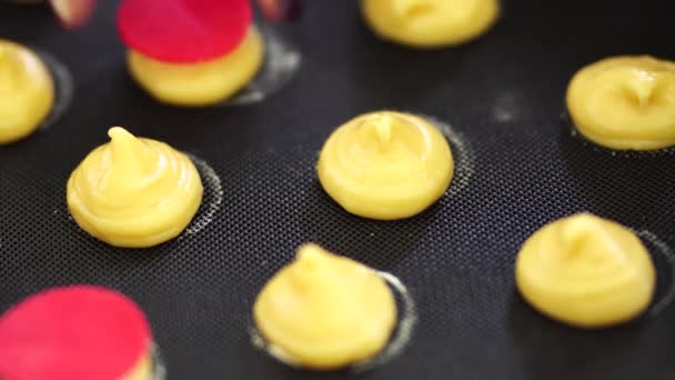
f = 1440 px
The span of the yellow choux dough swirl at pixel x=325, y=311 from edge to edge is 40 mm.
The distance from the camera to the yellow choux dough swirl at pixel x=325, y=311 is 405 mm.
